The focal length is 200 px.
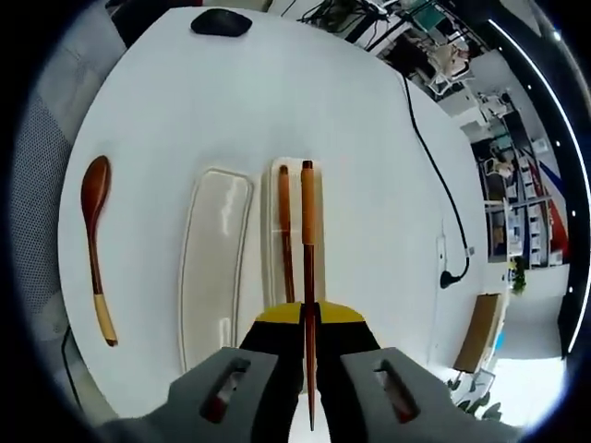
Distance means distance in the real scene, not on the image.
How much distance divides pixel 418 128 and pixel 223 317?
0.49 meters

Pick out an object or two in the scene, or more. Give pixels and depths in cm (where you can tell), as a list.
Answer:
- brown chopstick [307,221]: 12.2 cm
- wooden spoon [95,193]
- mouse [221,23]
- open cutlery case [270,198]: 17.8 cm

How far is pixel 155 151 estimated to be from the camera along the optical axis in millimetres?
137

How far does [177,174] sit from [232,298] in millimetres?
121

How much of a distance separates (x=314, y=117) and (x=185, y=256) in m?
0.21

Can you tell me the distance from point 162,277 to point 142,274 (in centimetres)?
2.1

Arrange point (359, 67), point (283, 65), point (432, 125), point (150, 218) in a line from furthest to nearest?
point (432, 125) → point (359, 67) → point (283, 65) → point (150, 218)

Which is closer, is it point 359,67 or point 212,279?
point 212,279

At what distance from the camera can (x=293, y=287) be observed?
0.17 metres

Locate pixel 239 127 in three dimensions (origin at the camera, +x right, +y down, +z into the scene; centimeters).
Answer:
(-6.7, -9.1, 17.9)

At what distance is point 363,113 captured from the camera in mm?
271

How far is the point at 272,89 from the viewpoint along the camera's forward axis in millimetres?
204

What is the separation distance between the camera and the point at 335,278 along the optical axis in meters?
0.20

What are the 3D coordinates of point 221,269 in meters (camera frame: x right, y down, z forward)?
(-0.071, 0.045, 0.152)

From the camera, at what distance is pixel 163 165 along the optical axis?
0.14 m

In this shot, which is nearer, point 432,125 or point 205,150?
point 205,150

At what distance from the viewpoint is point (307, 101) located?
22.4 cm

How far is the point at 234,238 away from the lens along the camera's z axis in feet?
0.53
